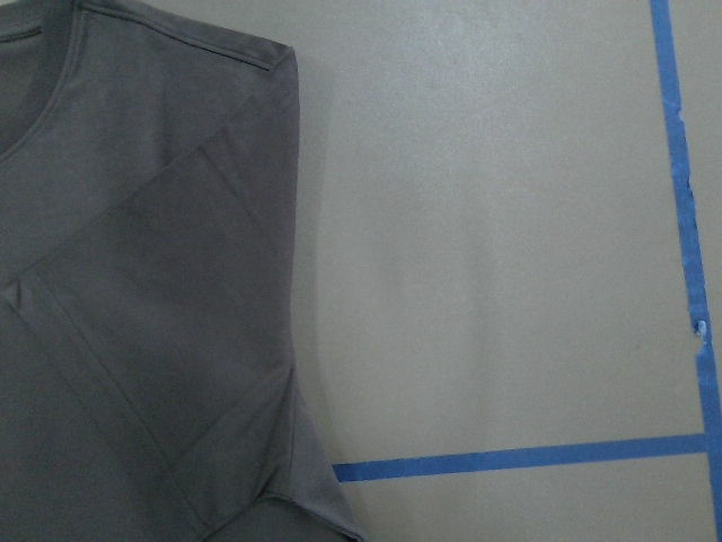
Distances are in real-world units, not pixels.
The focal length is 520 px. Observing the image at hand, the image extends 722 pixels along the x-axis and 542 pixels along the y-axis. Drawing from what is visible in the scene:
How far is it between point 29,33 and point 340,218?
0.21 meters

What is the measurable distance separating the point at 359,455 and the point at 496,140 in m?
0.19

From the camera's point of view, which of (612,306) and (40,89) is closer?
(612,306)

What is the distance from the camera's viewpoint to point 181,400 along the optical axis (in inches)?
11.14

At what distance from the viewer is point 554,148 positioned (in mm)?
285

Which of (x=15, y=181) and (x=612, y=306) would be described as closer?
(x=612, y=306)

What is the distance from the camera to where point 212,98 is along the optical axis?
29.5 cm

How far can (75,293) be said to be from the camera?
291 mm

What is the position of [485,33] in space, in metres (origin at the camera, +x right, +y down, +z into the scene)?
(0.069, -0.132, 0.291)

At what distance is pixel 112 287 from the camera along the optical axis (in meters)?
0.29

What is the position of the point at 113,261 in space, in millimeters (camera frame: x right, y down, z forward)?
(-139, -4, 291)

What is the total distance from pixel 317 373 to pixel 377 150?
0.415ft

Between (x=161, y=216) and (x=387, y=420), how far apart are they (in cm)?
16.8

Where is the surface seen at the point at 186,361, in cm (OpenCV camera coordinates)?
(-9.6, 5.1, 28.5)

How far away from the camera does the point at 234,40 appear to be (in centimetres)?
29.7

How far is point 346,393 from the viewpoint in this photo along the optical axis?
28.1cm

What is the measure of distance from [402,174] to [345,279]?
66mm

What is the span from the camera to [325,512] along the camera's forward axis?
266 mm

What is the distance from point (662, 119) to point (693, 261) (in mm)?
79

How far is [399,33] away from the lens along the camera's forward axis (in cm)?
29.4
